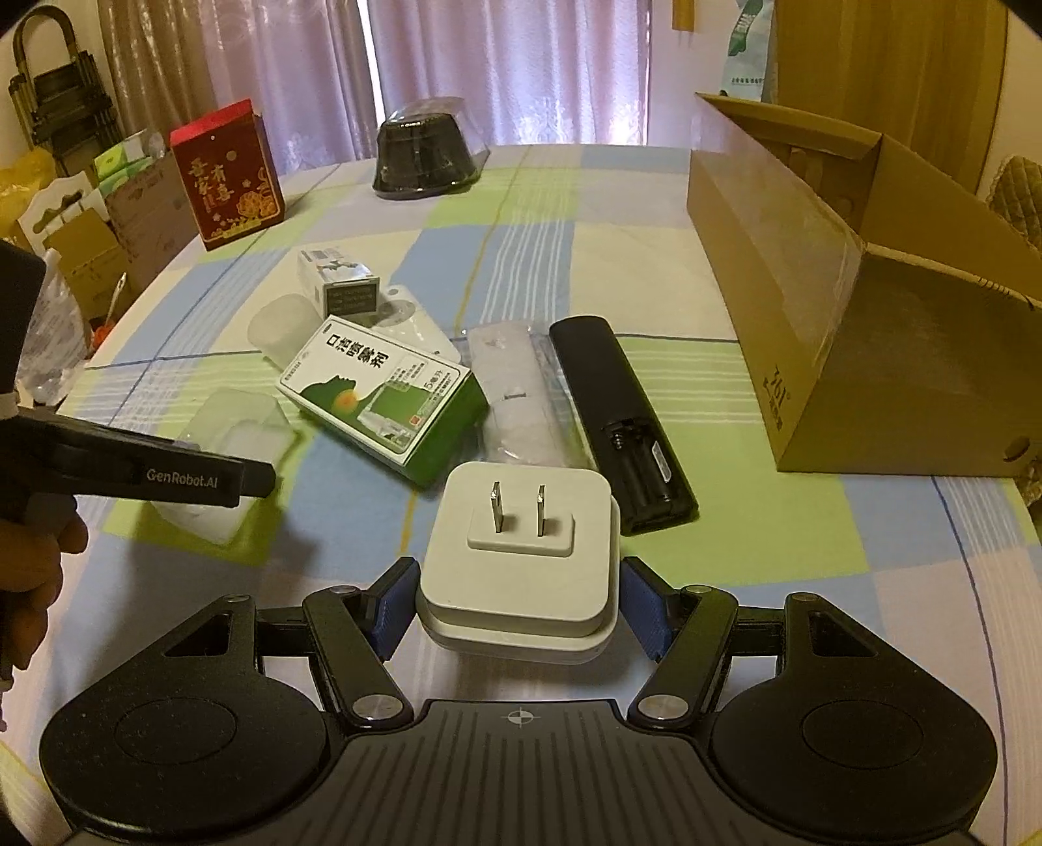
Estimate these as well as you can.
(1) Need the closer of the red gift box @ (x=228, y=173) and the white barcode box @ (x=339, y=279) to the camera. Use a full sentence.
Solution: Between the red gift box @ (x=228, y=173) and the white barcode box @ (x=339, y=279), the one more in the foreground is the white barcode box.
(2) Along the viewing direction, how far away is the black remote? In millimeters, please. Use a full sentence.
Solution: The picture puts the black remote at a depth of 239 mm.
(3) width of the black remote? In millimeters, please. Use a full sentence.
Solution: The width of the black remote is 38 mm.
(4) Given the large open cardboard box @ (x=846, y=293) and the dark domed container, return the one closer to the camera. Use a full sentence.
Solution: Looking at the large open cardboard box @ (x=846, y=293) and the dark domed container, the camera sits closer to the large open cardboard box.
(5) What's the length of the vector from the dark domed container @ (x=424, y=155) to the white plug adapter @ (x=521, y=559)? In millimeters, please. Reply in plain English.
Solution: Straight-line distance, the dark domed container to the white plug adapter: 495 mm.
